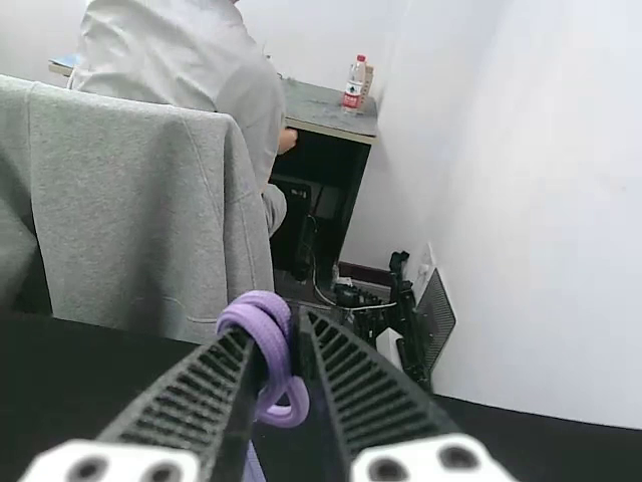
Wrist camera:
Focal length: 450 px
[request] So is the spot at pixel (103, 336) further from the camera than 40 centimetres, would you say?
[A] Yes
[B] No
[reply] [A]
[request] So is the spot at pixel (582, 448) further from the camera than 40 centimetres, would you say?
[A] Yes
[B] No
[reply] [A]
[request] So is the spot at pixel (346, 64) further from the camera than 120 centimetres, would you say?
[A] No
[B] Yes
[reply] [B]
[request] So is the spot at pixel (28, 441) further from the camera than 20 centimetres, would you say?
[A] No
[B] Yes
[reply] [B]
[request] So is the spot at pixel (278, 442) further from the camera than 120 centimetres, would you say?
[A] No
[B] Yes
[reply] [A]
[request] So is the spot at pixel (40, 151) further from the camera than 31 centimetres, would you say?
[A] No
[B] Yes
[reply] [B]
